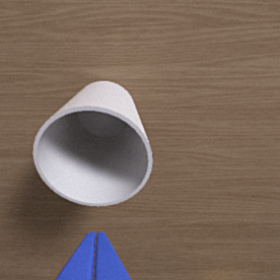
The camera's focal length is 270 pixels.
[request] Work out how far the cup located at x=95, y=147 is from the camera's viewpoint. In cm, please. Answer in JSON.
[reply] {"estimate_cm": 27.2}
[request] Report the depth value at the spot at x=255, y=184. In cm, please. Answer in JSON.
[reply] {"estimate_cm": 32.8}
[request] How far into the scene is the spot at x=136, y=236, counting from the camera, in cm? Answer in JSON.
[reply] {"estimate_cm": 37.0}
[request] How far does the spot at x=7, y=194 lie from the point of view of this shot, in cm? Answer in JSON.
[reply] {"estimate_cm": 33.0}
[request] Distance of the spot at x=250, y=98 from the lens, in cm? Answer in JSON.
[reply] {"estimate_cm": 27.6}
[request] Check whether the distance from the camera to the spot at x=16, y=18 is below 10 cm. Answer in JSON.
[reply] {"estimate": false}
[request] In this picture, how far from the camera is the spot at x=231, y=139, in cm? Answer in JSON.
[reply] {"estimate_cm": 29.8}
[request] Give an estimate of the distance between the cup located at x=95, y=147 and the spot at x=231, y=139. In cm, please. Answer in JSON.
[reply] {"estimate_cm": 14.4}
